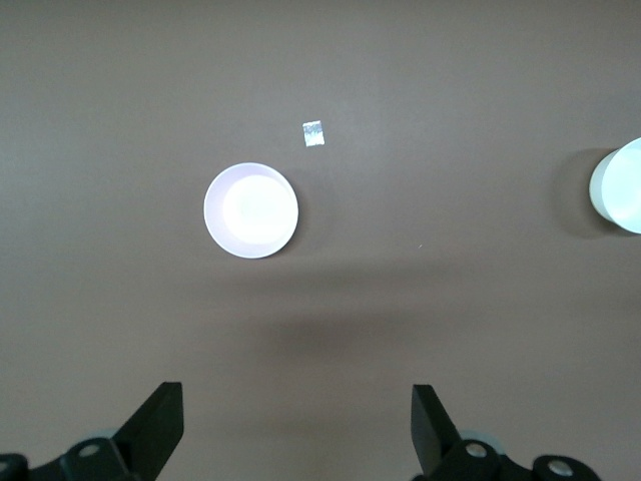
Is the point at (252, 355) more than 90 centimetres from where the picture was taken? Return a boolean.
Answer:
false
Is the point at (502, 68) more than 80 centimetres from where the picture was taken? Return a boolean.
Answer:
false
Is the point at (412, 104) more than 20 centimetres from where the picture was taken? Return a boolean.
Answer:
true
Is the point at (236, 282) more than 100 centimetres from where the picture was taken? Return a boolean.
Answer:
false
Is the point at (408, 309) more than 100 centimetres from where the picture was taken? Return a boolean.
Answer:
false
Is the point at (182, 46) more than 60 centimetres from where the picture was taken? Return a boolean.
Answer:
false
